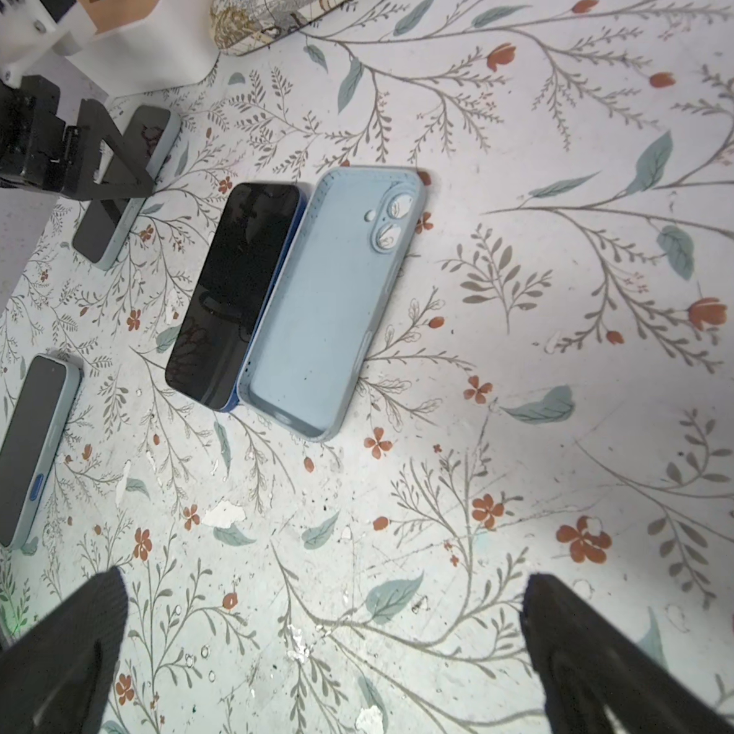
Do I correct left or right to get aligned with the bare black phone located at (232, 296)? left
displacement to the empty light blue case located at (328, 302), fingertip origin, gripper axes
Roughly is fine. right: 0 cm / up: 1 cm / forward: 17 cm
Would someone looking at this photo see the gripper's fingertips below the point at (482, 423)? yes
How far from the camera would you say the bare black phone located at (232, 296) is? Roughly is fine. about 28 cm
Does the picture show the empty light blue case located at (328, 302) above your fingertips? yes
